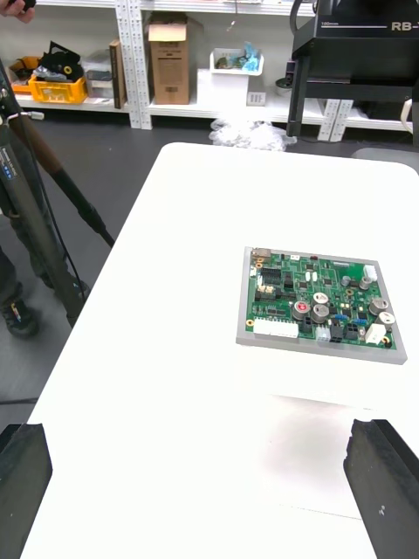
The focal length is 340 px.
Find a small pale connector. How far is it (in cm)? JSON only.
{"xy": [279, 328], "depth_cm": 40.8}
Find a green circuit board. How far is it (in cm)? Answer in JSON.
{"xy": [351, 301], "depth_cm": 44.6}
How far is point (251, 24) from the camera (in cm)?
223.4
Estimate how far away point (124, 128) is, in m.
2.575
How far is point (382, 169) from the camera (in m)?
0.978
